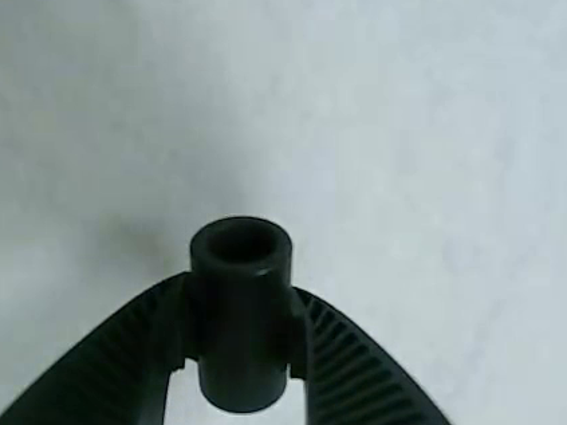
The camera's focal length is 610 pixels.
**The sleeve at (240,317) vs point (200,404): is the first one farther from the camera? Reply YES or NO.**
NO.

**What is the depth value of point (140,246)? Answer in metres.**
0.147 meters.

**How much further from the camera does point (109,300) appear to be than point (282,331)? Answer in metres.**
0.027 meters.

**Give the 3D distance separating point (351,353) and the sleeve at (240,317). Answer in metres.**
0.022 meters.

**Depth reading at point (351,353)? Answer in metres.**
0.108 meters.

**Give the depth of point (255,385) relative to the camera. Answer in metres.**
0.127 meters.

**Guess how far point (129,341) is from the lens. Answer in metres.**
0.108 meters.

